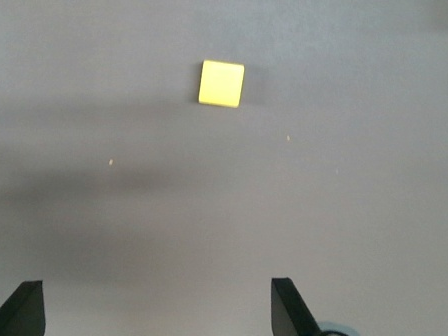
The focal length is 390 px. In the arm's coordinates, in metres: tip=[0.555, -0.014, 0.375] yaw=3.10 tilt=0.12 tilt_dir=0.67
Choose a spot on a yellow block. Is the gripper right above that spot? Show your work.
Yellow block: pixel (221, 83)
Where the gripper would land: (198, 136)
Error right in the image: about 0.030 m
Error up in the image: about 0.072 m
Image right, in the arm's axes = (cos(yaw), sin(yaw)) = (cos(3.10), sin(3.10)) = (-0.999, 0.042)
Image up, in the arm's axes = (-sin(yaw), cos(yaw)) = (-0.042, -0.999)
Move = error right * image right + error up * image up = 0.030 * (-0.999, 0.042) + 0.072 * (-0.042, -0.999) = (-0.033, -0.071) m
Goal = tip + move = (0.555, -0.014) + (-0.033, -0.071) = (0.522, -0.085) m
Length of the move = sqrt((-0.033)^2 + (-0.071)^2) = 0.078 m
Lined up (within 0.02 m)? 0.078 >= 0.02, so no
